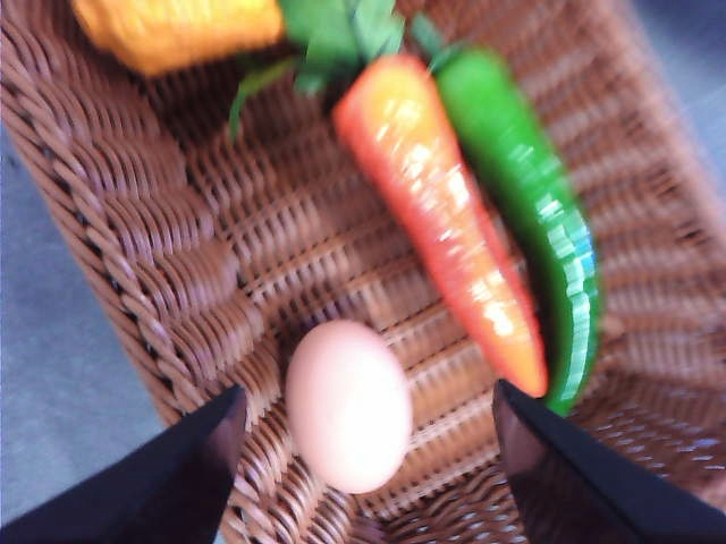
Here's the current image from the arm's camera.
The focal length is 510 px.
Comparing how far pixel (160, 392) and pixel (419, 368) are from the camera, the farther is pixel (419, 368).
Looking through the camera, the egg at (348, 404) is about 17.0 cm away.
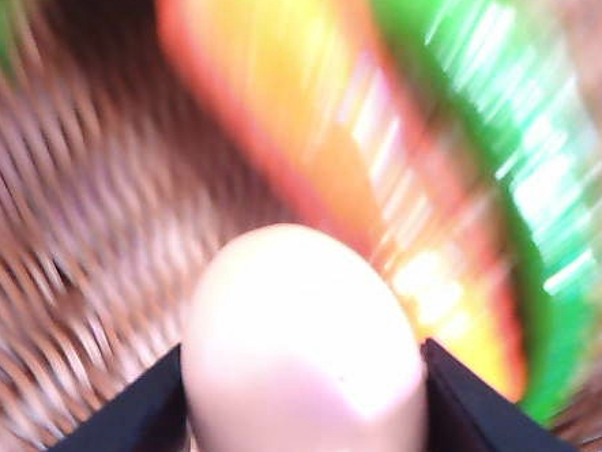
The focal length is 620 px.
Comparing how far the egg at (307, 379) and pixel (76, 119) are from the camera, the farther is pixel (76, 119).
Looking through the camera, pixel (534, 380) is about 18.0 cm away.
